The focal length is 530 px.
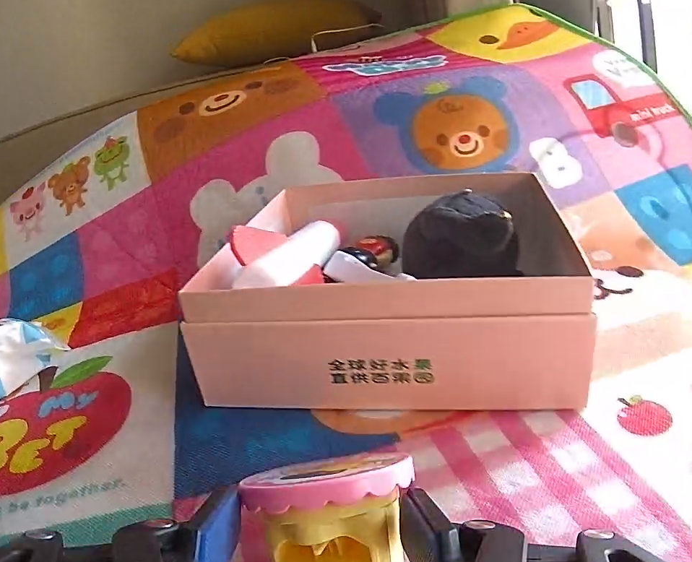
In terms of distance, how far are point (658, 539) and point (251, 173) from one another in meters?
0.433

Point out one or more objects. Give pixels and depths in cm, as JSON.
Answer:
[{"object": "box", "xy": [388, 346], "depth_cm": 24.2}, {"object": "mat", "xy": [670, 477], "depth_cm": 18.6}, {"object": "black plush", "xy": [457, 240], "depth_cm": 28.4}, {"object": "yellow cup", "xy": [329, 534], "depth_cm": 11.1}]

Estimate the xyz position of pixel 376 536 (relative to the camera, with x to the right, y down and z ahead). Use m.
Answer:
(0.008, 0.058, 0.114)

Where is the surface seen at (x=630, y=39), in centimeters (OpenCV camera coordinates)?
(187.7, -167.9, 297.4)

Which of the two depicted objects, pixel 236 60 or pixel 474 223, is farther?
pixel 236 60

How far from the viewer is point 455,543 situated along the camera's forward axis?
0.090 m

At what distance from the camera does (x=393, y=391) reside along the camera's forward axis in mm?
251

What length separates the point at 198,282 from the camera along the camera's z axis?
27.2cm

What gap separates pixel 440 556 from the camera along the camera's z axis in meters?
0.088

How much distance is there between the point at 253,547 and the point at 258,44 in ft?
3.390

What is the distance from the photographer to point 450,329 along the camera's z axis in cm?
23.3

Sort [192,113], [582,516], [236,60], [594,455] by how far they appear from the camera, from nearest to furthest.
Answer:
[582,516]
[594,455]
[192,113]
[236,60]

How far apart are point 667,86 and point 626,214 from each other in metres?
0.186

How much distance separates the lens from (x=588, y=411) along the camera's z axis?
0.235 m

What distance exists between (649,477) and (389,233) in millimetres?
274

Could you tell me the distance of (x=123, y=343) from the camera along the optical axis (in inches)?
14.70

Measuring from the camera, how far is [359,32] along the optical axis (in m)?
0.880

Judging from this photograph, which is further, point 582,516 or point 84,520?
point 84,520
